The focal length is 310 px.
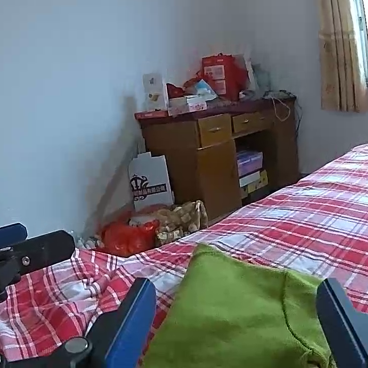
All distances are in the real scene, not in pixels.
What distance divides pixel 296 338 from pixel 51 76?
197.8 centimetres

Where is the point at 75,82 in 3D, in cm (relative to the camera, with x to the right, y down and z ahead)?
(-72.4, -65.8, 188.4)

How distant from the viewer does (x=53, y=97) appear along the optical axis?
1812mm

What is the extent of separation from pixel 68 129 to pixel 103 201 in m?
0.551

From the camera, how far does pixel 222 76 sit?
2.302 metres

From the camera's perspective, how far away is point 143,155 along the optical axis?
81.94 inches

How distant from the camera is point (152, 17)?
2138mm

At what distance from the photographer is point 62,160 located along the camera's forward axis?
190.3cm

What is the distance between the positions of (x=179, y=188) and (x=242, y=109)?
67.5 cm

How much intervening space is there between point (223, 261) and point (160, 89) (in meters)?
1.758

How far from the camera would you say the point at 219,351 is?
0.281 m

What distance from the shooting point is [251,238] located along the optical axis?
59.2 cm

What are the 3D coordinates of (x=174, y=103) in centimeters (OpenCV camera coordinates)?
(-7.2, -51.3, 196.8)

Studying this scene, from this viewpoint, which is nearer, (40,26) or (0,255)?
(0,255)

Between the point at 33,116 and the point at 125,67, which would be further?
the point at 125,67

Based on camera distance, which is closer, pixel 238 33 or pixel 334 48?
pixel 334 48

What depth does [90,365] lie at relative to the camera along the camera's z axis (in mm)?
76
